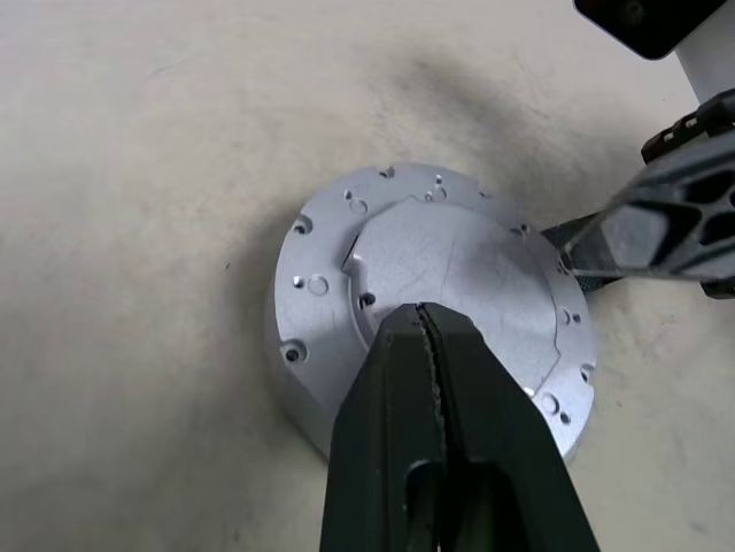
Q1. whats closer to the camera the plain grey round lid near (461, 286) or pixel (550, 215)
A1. I'd say the plain grey round lid near (461, 286).

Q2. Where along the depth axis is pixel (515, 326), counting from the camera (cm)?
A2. About 12.0 cm.

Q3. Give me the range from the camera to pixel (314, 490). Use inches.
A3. Roughly 4.4 in from the viewpoint.

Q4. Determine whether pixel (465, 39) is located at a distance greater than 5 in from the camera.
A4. Yes

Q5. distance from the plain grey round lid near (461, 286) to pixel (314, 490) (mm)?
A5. About 64 mm apart.

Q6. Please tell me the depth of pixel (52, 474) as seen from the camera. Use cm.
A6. About 9.4 cm from the camera.

